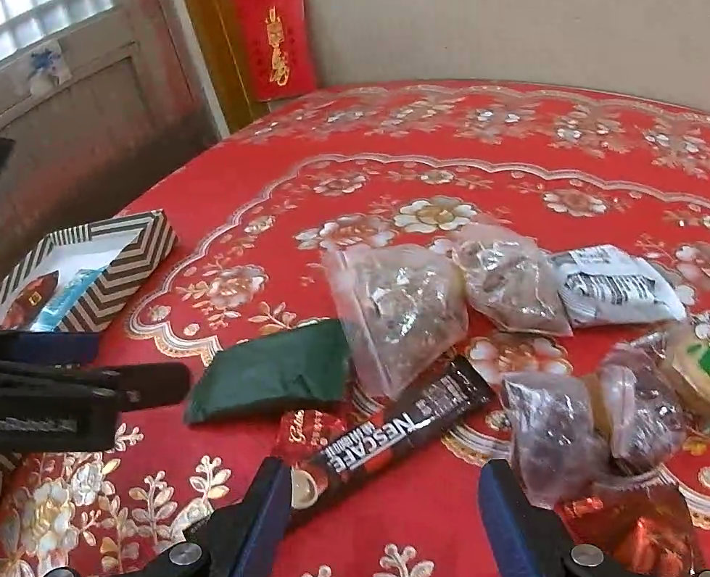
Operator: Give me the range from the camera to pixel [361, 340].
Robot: It's about 0.212m away.
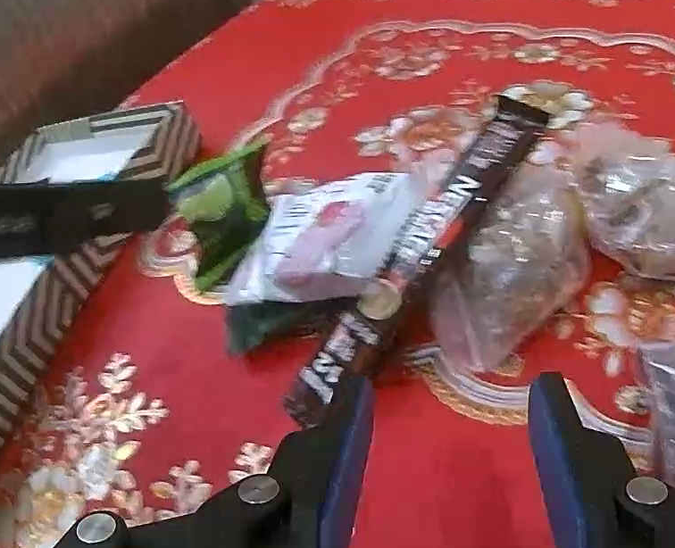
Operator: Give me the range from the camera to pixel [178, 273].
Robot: It's about 0.292m away.
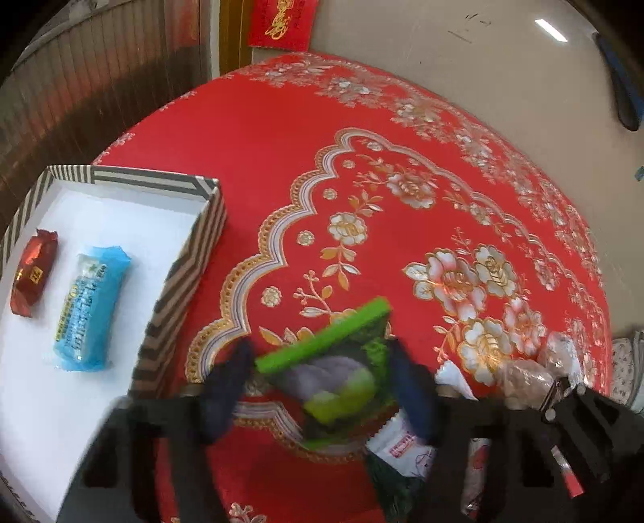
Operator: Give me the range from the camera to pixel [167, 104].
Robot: It's about 0.211m away.
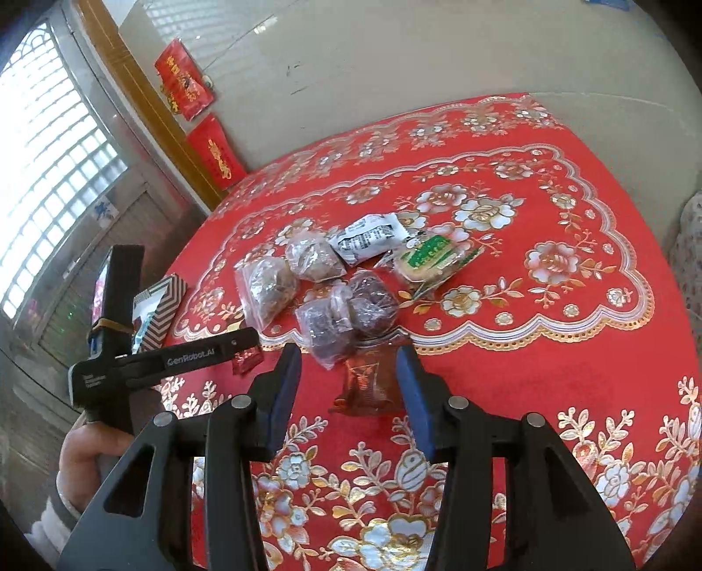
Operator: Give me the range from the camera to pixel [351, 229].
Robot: It's about 0.270m away.
